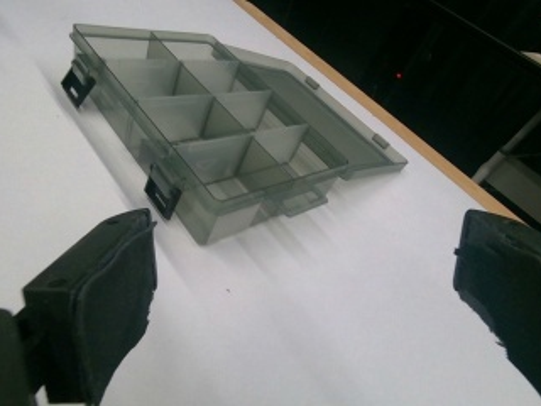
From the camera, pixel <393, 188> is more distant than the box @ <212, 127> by 0.084 m.
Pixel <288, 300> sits 0.223 m from the camera.
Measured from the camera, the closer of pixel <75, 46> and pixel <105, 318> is pixel <105, 318>.
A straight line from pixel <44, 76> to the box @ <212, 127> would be 0.136 m long.
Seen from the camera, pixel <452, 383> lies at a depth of 0.228 m.
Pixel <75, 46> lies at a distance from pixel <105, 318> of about 0.273 m.
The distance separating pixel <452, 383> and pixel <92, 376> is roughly 0.235 m.
